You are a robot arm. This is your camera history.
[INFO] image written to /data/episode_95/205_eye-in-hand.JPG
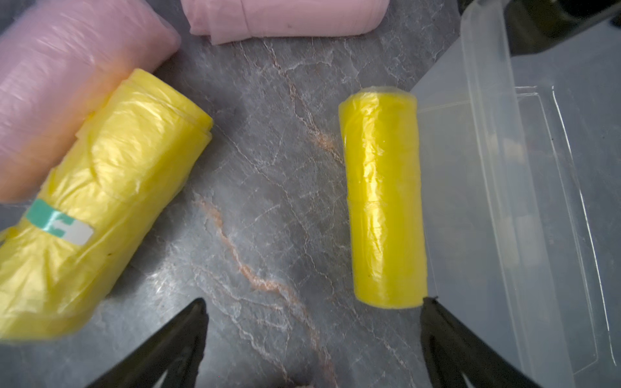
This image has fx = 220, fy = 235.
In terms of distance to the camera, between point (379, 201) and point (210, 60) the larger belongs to point (210, 60).
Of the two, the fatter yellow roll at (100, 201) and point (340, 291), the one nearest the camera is the fatter yellow roll at (100, 201).
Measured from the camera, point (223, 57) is 6.6 inches away.
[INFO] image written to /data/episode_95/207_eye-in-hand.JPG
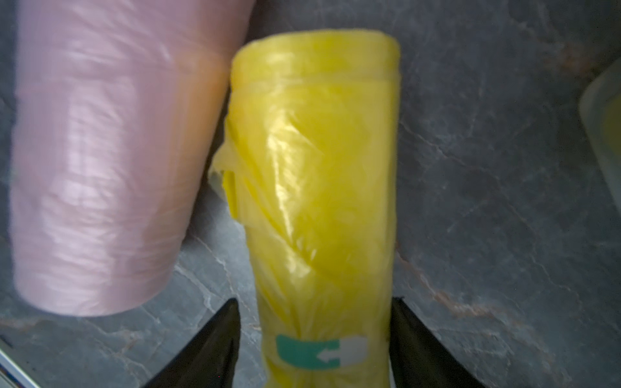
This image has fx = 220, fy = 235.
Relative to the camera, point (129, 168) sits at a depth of 2.5 inches.
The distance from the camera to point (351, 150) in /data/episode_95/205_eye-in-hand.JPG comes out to 5.8 inches.
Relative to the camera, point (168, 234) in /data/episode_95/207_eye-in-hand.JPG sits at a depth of 3.2 inches.
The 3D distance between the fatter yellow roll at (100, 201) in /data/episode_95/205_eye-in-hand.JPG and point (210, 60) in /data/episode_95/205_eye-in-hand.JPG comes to 4.6 inches.
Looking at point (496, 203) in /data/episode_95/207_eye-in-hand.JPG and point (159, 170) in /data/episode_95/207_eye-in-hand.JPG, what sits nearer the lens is point (159, 170) in /data/episode_95/207_eye-in-hand.JPG.
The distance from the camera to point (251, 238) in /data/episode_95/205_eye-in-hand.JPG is 6.4 inches.
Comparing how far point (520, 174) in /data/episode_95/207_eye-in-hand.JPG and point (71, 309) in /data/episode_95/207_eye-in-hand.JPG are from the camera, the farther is point (520, 174) in /data/episode_95/207_eye-in-hand.JPG.
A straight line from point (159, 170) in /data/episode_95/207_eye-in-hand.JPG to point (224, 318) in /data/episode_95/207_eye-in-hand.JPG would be 2.1 inches long.
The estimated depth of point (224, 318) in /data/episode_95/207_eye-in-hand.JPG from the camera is 3.2 inches.
